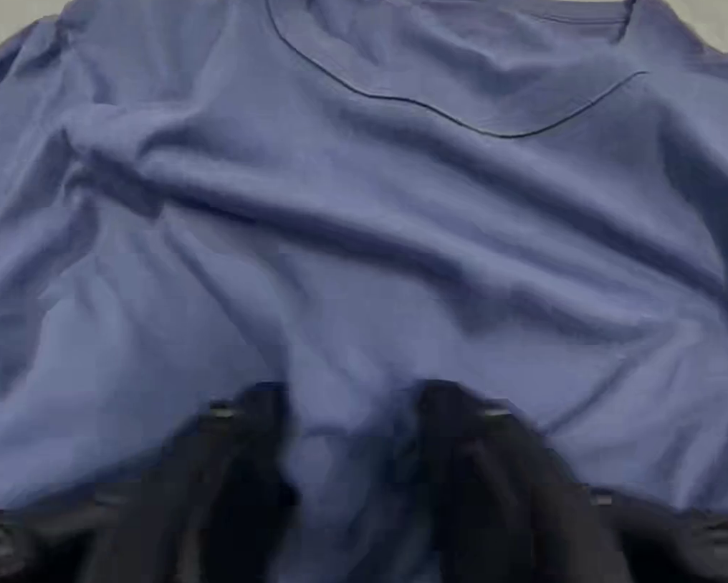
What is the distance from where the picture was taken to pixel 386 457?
97 mm

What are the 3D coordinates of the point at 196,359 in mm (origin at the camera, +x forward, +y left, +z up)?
(101, 43, -19)

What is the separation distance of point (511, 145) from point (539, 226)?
0.024 m

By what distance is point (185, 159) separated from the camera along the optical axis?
10.4 cm

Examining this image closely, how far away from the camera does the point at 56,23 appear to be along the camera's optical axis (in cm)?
11.7

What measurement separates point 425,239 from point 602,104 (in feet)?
0.236

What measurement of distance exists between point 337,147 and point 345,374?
2.41 inches

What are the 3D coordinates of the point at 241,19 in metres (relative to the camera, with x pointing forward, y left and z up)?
(0.114, 0.042, 0.092)

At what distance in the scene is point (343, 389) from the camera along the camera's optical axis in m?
0.099

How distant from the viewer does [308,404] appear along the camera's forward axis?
9.7 cm

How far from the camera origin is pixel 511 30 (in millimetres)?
141

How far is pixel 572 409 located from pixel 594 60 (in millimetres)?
105

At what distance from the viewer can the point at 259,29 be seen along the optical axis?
0.374 ft

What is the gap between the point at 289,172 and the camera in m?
0.105

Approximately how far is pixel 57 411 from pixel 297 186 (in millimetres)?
93

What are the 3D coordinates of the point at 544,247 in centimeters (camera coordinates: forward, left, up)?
(10.4, -4.9, 1.0)

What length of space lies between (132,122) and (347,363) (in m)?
0.094

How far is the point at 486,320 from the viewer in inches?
4.08
